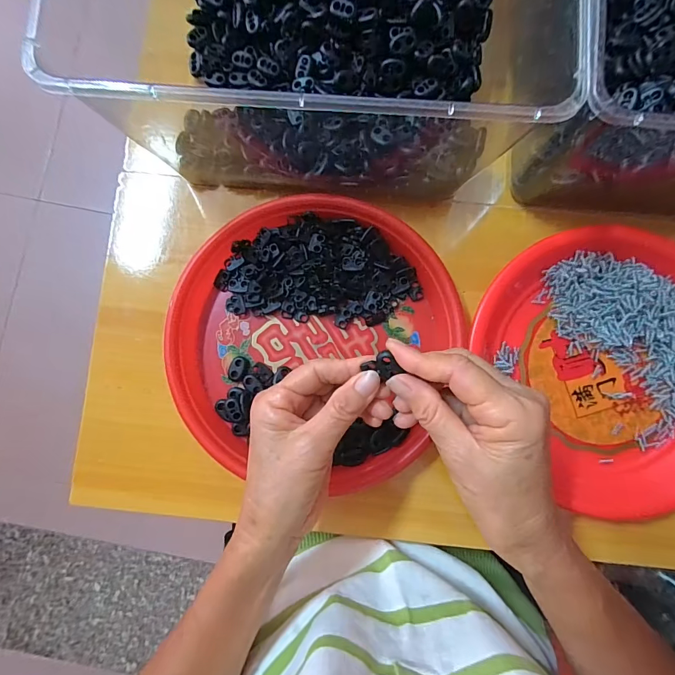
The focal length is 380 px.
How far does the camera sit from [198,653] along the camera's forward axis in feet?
0.800

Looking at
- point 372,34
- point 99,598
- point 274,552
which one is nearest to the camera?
point 274,552

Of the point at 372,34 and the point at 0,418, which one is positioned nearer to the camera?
the point at 372,34

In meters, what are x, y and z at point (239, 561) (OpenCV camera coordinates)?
(-0.059, 0.135, 0.227)

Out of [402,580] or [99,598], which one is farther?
[99,598]

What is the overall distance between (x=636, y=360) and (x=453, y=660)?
0.897 feet

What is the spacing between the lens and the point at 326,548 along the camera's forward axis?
0.331 m

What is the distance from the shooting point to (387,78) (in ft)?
1.056

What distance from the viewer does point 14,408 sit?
0.892 m

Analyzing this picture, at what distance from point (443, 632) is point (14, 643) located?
107.1 cm

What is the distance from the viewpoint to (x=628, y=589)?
733 millimetres

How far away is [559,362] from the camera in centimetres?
32.6

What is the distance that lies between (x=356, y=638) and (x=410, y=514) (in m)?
0.108

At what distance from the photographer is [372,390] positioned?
0.238 meters

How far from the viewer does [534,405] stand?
19.5 cm

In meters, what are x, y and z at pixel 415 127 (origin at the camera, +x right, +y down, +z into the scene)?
(0.065, -0.174, 0.312)

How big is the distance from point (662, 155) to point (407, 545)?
0.359 meters

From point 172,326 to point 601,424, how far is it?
14.65 inches

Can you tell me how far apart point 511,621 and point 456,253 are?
372 mm

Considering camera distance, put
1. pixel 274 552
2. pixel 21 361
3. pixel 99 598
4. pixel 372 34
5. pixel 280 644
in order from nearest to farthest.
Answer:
pixel 274 552, pixel 280 644, pixel 372 34, pixel 99 598, pixel 21 361

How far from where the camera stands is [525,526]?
0.199 metres

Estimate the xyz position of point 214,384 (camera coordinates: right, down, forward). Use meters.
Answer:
(-0.107, 0.041, 0.330)

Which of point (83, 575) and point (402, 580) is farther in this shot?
point (83, 575)
